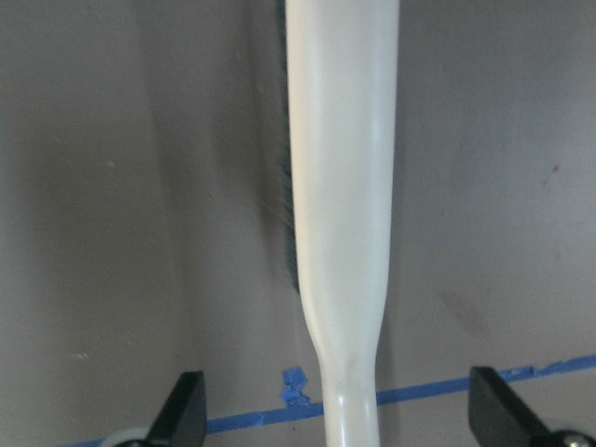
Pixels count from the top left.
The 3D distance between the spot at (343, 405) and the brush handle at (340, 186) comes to 0.10 metres.
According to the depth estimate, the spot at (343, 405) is 0.19 metres from the camera.
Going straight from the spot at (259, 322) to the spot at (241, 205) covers 0.07 metres.
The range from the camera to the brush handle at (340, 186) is 0.16 metres.
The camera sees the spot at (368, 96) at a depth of 0.15 metres.
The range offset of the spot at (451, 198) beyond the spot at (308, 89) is 0.08 metres.
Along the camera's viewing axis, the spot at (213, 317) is 0.23 metres out.
